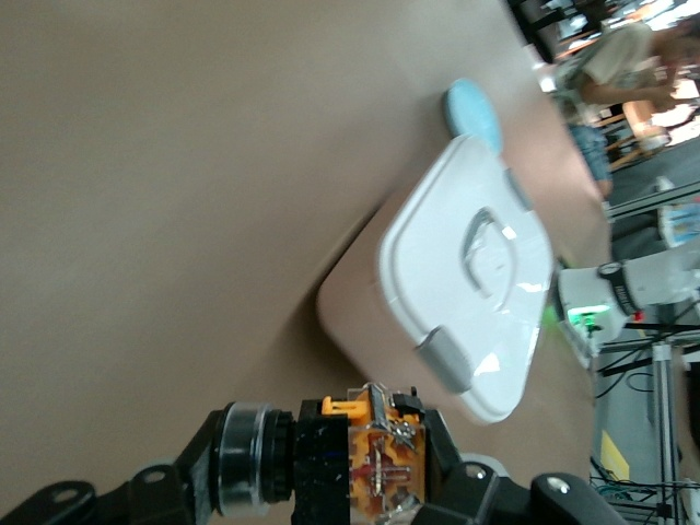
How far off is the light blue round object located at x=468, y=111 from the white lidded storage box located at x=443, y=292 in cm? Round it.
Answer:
63 cm
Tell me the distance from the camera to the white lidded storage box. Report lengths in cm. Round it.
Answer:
42 cm
